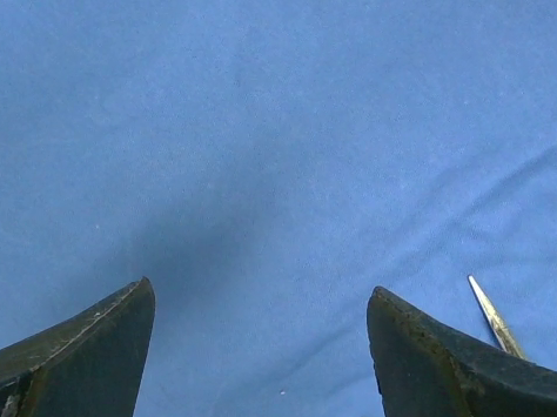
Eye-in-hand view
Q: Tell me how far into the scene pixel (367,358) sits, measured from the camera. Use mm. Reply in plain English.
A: Looks like 245 mm.
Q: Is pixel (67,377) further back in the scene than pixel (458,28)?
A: no
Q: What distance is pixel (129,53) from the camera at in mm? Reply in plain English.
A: I'd estimate 221 mm.
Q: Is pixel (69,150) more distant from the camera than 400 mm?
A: no
